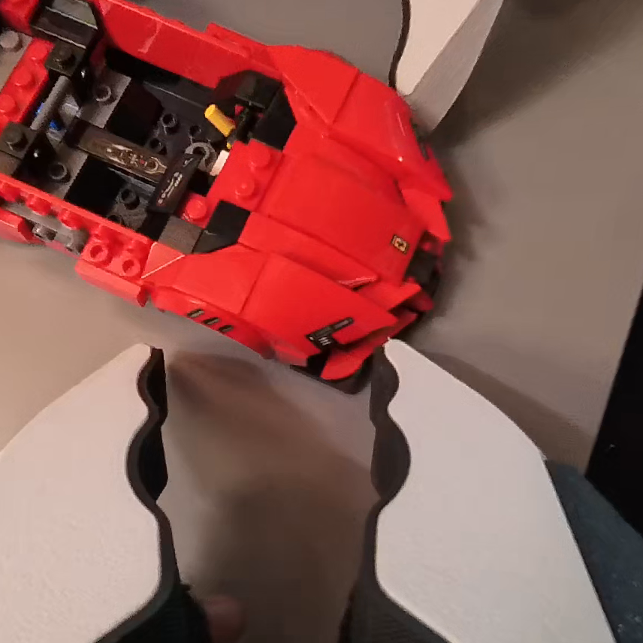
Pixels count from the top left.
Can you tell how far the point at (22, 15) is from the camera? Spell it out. one hundred forty-four millimetres
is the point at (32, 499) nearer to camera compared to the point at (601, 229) yes
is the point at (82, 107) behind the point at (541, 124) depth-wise no
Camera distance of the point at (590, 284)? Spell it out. one hundred sixty-six millimetres
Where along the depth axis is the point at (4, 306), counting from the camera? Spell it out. one hundred forty-eight millimetres
